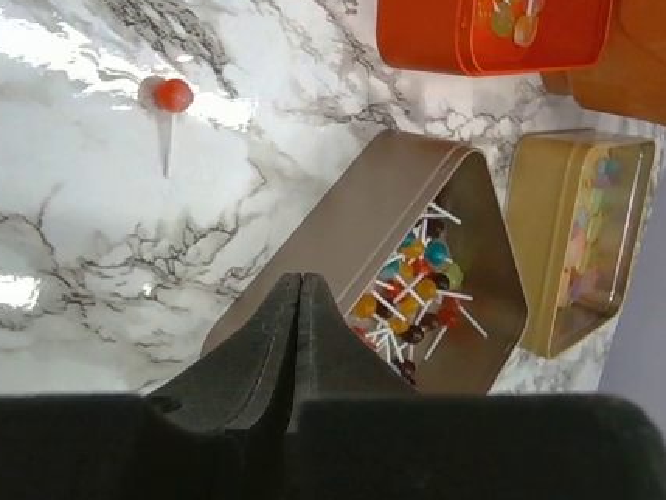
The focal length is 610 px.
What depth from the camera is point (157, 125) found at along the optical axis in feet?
0.817

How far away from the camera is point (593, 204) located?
60.5cm

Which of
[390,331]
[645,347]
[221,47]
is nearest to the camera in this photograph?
[221,47]

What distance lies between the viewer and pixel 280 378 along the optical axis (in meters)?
0.085

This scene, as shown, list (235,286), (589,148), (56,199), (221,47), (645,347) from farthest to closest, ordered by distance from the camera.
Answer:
(645,347) > (589,148) > (235,286) > (221,47) > (56,199)

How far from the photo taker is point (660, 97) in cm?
41.8

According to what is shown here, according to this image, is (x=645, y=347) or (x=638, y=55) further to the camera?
(x=645, y=347)

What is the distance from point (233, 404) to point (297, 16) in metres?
0.250

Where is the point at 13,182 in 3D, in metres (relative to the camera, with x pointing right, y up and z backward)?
(-0.114, 0.024, -0.214)

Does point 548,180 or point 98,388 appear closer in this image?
point 98,388

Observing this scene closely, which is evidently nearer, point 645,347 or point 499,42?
point 499,42

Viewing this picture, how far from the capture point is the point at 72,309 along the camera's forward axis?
245 mm

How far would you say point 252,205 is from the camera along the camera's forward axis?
299mm

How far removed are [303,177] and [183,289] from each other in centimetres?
8.6

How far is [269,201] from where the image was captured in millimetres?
307

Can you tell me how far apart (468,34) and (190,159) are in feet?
0.485

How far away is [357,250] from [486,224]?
0.124 m

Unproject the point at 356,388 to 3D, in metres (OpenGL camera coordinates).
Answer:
(0.003, -0.018, -0.080)

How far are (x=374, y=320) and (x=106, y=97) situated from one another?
0.752 feet

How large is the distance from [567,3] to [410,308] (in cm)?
24.7

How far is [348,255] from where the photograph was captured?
301 millimetres

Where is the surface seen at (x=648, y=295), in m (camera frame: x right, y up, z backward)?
(0.447, -0.064, -0.866)

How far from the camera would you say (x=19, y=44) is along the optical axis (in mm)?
202
